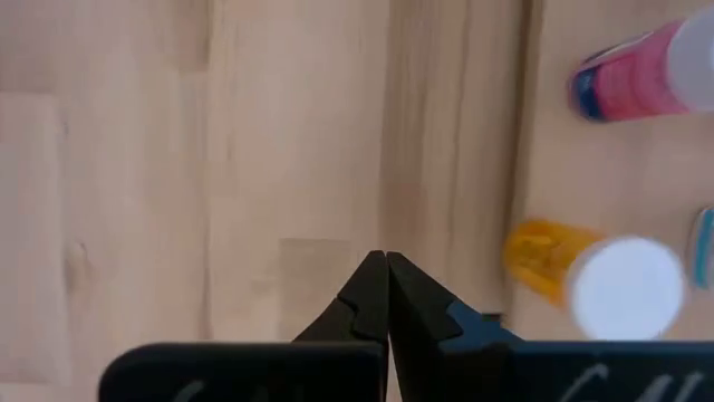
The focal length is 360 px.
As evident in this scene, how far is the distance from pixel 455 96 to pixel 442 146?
34 millimetres

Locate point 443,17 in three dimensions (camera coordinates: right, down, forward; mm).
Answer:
(56, -118, 230)

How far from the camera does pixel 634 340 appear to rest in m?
0.14

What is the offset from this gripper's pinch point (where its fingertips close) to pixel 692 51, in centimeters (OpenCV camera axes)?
(11.1, -7.3, 2.0)

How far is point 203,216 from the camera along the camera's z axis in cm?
23.6

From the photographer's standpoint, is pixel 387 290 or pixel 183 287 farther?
pixel 183 287

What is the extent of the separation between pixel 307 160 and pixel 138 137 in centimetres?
10.6

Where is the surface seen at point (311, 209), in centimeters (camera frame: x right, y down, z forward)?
(-2.9, 0.4, 24.0)

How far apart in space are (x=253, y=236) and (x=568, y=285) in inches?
7.10

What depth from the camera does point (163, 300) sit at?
9.51 inches

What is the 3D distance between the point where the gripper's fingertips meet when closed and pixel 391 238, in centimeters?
13.9

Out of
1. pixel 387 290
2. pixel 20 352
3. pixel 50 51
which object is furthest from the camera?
pixel 20 352

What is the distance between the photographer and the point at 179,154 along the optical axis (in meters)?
0.23

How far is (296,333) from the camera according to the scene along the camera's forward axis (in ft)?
0.82

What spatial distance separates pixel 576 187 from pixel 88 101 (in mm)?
296

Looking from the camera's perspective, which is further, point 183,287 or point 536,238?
point 183,287

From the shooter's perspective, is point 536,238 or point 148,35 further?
point 148,35

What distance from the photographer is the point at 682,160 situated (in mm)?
206

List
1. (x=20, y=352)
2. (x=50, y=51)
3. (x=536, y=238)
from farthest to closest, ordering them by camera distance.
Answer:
1. (x=20, y=352)
2. (x=50, y=51)
3. (x=536, y=238)

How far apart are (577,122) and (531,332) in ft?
0.41

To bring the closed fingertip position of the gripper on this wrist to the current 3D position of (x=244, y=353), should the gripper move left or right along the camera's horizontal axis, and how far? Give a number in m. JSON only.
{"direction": "left", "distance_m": 0.021}

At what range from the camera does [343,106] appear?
23.3 centimetres

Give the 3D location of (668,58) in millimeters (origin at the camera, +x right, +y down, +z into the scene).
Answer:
(121, -55, 138)

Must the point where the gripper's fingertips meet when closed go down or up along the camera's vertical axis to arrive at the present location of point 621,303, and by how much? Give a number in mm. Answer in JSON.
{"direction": "down", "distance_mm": 21}

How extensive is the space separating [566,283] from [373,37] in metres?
0.18

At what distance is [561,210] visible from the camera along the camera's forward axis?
0.21 meters

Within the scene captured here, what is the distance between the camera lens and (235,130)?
0.23 meters
